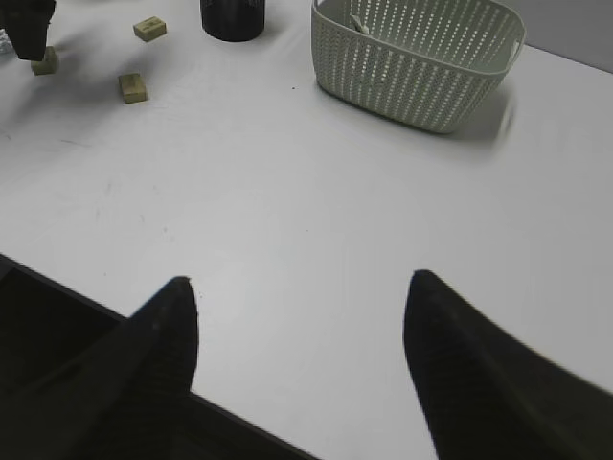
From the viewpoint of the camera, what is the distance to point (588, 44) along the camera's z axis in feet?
1.954

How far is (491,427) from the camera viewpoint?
0.243ft

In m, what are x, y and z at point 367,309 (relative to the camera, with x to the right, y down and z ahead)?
(0.046, 0.075, 0.368)

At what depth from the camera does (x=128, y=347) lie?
84 millimetres

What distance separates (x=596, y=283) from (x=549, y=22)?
1.188ft

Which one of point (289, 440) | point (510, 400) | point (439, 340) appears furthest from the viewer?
point (289, 440)

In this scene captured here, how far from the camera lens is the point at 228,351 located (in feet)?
1.108

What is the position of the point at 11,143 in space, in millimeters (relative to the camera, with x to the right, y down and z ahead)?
(-271, -63, 434)

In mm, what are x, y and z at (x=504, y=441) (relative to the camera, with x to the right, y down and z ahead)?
(29, 34, 70)

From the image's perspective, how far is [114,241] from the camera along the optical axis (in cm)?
38.3

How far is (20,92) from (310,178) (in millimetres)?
305

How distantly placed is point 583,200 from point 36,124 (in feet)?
1.745

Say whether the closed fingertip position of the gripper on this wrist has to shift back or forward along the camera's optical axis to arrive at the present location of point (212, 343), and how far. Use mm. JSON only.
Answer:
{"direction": "forward", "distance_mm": 219}

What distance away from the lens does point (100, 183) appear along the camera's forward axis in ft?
1.366

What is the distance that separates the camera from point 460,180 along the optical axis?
46.3cm

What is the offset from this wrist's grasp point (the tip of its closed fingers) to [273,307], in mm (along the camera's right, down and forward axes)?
(-26, 47, 240)

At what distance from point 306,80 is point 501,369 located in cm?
49.1

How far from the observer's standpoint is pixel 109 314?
0.352 metres

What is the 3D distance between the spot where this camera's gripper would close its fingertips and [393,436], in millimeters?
236

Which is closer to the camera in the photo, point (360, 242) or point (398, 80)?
point (360, 242)

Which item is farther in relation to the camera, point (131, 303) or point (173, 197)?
point (173, 197)

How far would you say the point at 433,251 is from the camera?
408 mm

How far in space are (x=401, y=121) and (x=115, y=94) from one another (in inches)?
11.76

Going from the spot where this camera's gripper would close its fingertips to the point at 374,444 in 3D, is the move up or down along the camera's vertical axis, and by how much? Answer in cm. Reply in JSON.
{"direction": "down", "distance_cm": 12.6}

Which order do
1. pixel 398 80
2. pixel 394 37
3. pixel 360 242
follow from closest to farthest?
pixel 360 242 → pixel 398 80 → pixel 394 37

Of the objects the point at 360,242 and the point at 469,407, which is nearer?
the point at 469,407

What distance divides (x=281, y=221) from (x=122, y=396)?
1.109 feet
